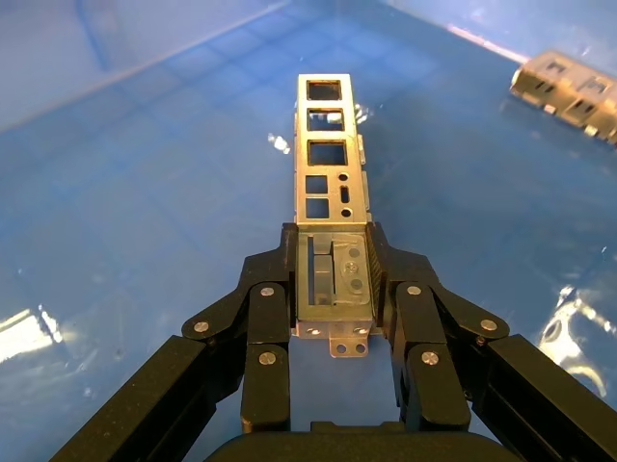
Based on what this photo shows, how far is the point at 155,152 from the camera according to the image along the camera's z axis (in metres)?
0.218

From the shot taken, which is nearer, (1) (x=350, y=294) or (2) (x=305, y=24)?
(1) (x=350, y=294)

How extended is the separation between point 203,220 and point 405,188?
0.319 feet

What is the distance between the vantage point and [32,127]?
0.749 ft

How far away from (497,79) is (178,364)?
24.5cm

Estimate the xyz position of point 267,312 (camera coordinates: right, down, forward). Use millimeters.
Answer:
(-11, 22, 111)

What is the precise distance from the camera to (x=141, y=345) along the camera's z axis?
0.161m

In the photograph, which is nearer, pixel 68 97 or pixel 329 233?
pixel 329 233

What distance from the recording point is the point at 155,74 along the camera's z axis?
254 millimetres

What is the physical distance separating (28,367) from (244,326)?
0.102m

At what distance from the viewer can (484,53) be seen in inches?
10.47

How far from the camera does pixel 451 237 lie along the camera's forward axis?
7.43 inches

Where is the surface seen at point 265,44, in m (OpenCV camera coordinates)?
(-0.028, -0.120, 0.271)

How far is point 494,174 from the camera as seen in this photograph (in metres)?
0.209

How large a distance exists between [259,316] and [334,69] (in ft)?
0.634

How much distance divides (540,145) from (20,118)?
28.2 centimetres

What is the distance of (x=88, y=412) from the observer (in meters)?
0.148

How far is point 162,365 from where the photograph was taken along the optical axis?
0.304 feet

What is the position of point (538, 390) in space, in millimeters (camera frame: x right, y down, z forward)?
(48, 33, 86)

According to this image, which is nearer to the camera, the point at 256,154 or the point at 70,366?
the point at 70,366

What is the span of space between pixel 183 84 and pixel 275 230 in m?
0.120
